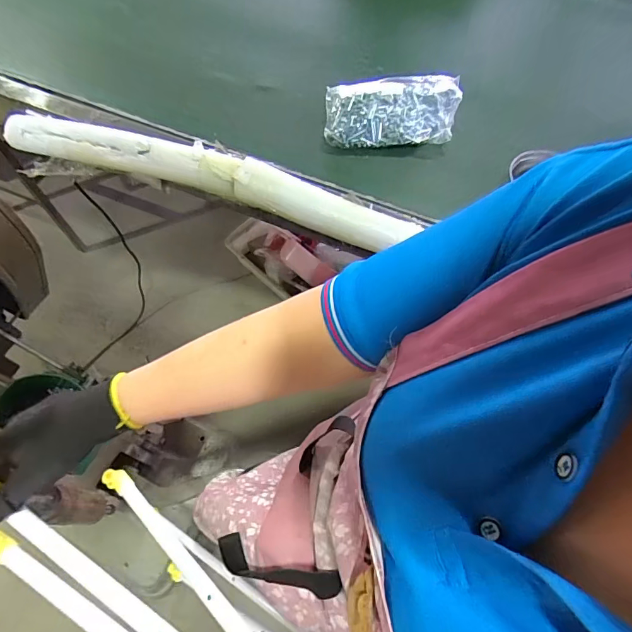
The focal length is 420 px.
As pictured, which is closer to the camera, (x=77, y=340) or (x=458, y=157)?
(x=458, y=157)

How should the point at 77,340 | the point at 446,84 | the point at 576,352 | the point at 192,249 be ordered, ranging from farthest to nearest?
the point at 192,249, the point at 77,340, the point at 446,84, the point at 576,352

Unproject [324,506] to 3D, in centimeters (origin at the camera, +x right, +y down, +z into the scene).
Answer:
(1.0, 21.8, 47.8)

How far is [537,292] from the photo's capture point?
0.21 metres

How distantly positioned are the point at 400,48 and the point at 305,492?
59.22 inches

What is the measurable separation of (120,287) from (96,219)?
35.8 cm

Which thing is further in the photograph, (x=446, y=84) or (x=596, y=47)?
(x=596, y=47)

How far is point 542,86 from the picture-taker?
1136 mm

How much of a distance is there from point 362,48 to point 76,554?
4.832 ft

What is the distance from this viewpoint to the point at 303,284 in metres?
1.70

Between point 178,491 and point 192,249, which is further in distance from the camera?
point 192,249

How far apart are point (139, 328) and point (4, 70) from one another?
94.9 cm

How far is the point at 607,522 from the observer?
16.7 cm

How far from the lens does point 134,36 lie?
105.0cm

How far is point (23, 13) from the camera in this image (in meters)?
1.01

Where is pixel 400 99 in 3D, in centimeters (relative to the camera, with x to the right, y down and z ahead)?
(17.5, -44.5, 86.2)

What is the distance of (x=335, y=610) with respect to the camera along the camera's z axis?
1.468ft

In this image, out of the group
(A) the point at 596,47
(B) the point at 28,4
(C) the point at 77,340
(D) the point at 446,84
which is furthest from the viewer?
(C) the point at 77,340

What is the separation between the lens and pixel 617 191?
20.1cm

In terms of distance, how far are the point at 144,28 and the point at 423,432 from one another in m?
1.24

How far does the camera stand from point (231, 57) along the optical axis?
1.10m

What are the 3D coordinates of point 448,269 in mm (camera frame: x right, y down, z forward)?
(85, -30, 268)

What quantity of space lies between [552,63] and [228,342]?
1.25 metres
